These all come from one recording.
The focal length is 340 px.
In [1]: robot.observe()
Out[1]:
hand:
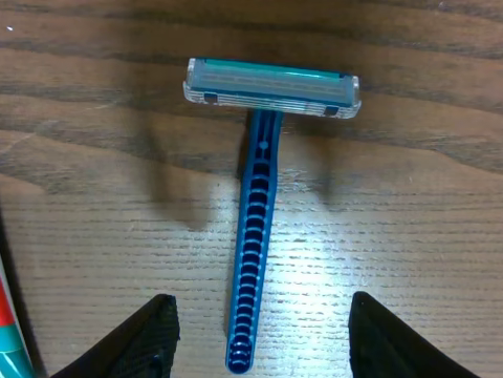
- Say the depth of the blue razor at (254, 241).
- approx. 10.9 cm
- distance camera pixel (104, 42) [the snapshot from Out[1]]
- approx. 9.6 cm
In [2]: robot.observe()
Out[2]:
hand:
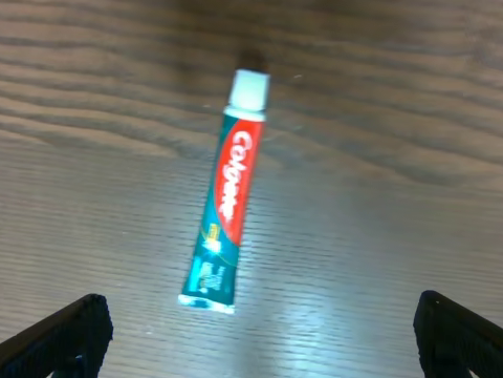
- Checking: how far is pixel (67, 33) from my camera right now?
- approx. 18.1 cm
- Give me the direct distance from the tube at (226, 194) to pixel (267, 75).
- approx. 6.4 cm
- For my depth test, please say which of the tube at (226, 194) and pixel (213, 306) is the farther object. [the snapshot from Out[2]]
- pixel (213, 306)
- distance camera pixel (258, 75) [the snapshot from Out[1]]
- approx. 8.4 cm
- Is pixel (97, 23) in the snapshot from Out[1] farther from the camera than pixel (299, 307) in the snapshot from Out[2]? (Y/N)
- N
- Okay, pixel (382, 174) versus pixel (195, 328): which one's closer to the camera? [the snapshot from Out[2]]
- pixel (382, 174)
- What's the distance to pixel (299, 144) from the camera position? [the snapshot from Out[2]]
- approx. 19.2 cm
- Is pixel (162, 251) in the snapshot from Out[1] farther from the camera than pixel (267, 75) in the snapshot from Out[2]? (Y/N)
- N
